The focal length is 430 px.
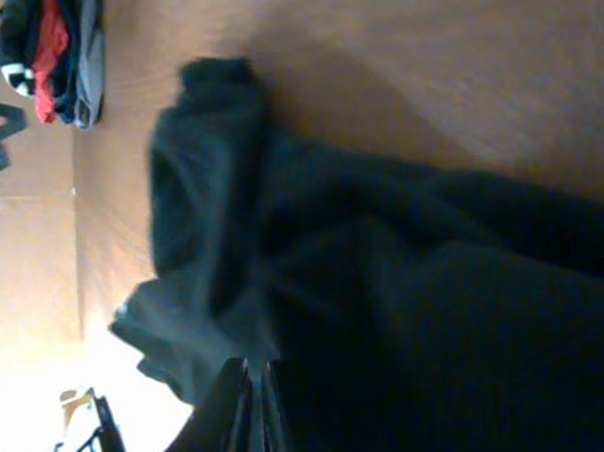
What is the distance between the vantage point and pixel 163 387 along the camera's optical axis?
386mm

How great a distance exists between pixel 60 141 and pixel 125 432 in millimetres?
668

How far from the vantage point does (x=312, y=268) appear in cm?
13.5

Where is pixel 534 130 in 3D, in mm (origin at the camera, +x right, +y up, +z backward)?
(53, 22, -104)

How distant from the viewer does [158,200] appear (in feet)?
0.677

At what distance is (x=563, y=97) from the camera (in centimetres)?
9.9

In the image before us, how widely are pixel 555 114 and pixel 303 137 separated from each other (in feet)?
0.288

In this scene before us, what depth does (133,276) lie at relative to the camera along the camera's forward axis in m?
0.462

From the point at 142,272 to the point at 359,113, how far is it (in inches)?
13.40

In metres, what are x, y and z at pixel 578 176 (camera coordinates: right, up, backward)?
(0.058, 0.010, -0.098)

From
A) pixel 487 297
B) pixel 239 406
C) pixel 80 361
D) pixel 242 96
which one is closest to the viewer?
pixel 239 406

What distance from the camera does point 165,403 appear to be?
1.262 feet

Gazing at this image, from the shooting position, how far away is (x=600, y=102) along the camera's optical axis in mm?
93

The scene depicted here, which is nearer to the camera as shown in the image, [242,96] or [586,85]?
[586,85]

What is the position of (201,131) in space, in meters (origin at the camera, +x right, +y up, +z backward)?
(-0.042, 0.039, -0.172)

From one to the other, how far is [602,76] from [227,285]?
11.2cm

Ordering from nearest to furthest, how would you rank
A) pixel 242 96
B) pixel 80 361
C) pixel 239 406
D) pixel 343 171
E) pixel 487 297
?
pixel 239 406
pixel 487 297
pixel 343 171
pixel 242 96
pixel 80 361

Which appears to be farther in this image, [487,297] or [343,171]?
[343,171]

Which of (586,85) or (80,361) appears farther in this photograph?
(80,361)

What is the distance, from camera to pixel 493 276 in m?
0.099

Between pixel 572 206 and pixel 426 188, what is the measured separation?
0.114 feet

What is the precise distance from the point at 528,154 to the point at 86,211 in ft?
2.702

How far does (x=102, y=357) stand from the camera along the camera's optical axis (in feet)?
2.285
